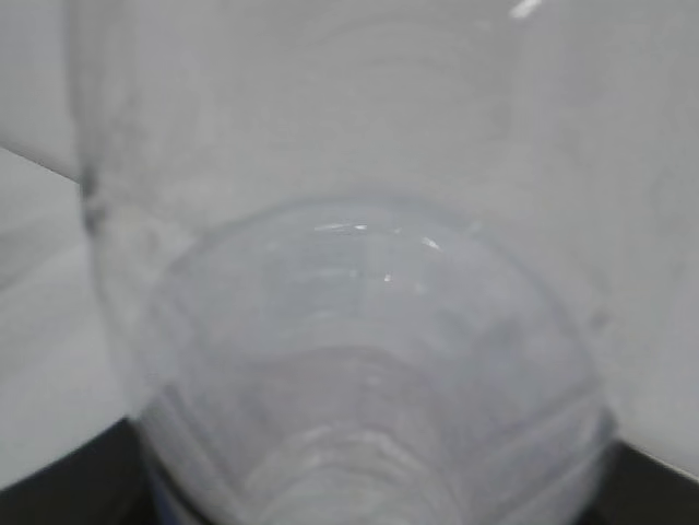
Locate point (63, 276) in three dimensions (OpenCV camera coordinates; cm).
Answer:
(-27.5, 3.2, 51.5)

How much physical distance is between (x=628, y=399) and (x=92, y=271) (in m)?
0.477

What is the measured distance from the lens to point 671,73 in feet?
0.939

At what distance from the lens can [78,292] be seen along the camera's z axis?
0.496m

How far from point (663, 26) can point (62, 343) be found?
0.470 meters

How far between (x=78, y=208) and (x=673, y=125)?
23.15 inches

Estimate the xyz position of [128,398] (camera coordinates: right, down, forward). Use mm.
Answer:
(-165, 115, 397)

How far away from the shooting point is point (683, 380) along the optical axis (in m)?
0.357

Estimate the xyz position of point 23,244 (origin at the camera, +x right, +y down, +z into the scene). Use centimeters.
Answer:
(-33.7, 0.2, 55.4)

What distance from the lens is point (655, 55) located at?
0.938ft

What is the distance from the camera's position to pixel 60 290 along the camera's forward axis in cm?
49.8

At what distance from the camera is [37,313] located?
1.541ft

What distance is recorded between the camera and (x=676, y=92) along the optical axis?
0.289m

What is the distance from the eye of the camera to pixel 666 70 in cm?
28.6

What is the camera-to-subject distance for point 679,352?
351 mm
